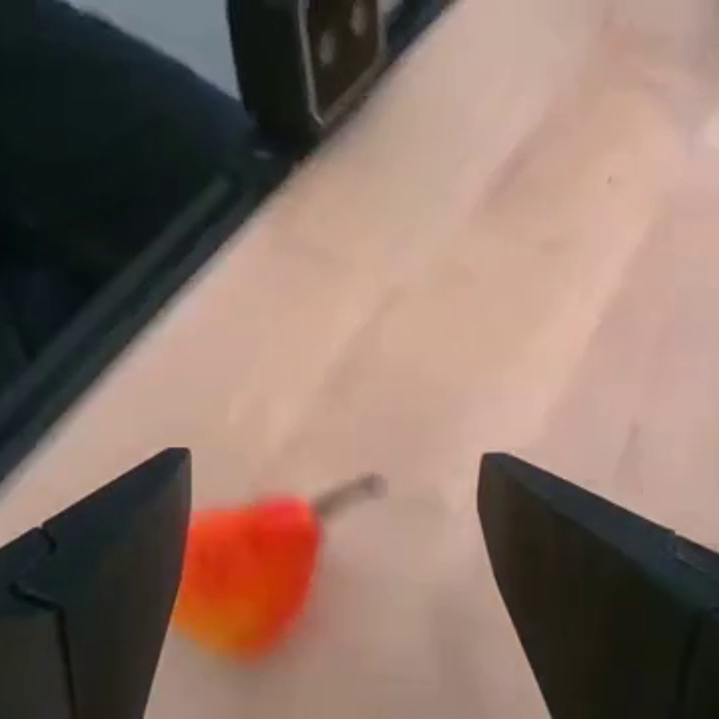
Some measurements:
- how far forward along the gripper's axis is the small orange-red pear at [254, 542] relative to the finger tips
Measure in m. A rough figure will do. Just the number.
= 0.02
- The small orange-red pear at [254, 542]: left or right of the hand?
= left
